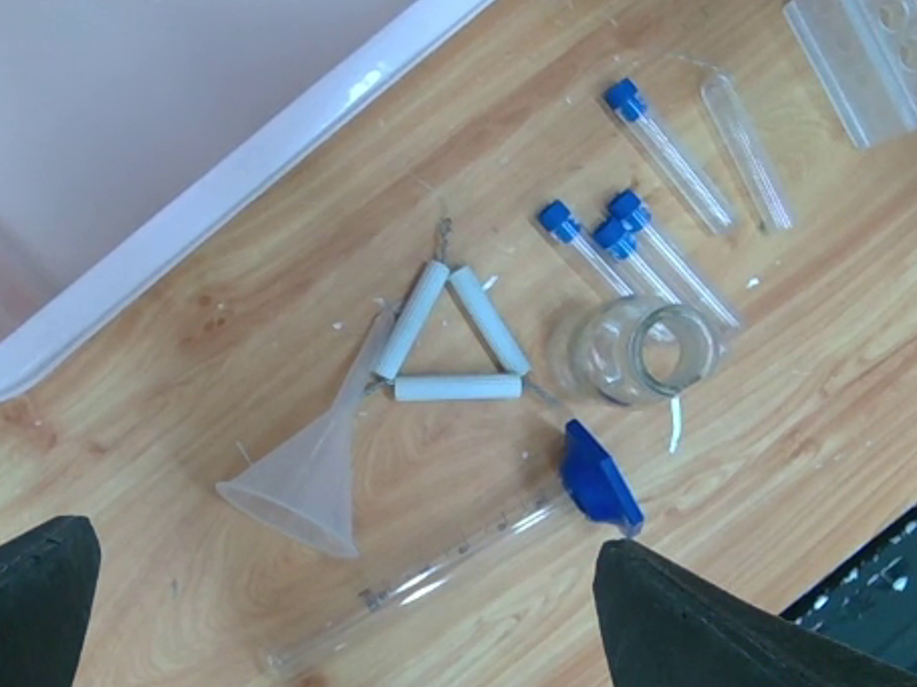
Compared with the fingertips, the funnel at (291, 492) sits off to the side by 0.02 meters left.
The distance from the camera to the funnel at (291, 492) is 0.34 meters.
